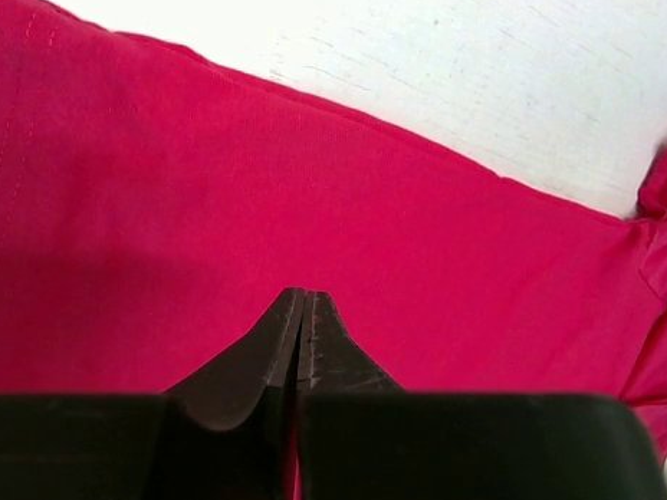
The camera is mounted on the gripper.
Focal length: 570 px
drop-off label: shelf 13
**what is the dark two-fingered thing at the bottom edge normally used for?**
gripping and picking things up

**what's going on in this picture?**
a dark gripper is hovering over a piece of bright pinkish-red fabric spread on a whitish surface.

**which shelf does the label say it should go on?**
it should go on shelf 13.

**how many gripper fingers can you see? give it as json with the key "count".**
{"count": 2}

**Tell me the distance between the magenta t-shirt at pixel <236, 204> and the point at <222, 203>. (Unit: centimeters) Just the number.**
0.6

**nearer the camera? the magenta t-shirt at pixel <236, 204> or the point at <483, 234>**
magenta t-shirt at pixel <236, 204>

